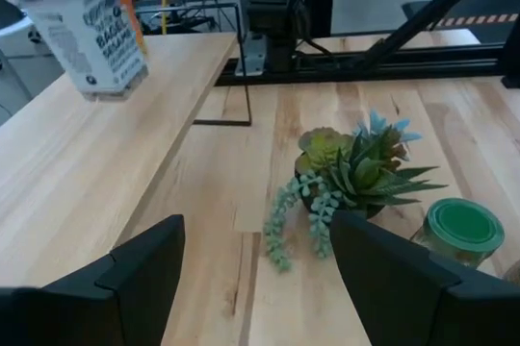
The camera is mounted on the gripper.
Q: fingers -> the seasoning jar at (460, 234): lateral, vertical, depth? [mm] Just the number. Use signs: + is right and up and forward.
A: [147, -54, 89]
Q: In which direction and by how much should the end effector translate sideways to align with the potted plant? [mm] Just the number. Positive means right.
A: 96
Q: By how much should the gripper move forward to bring its tips level with the potted plant? [mm] Just the number.
A: 164
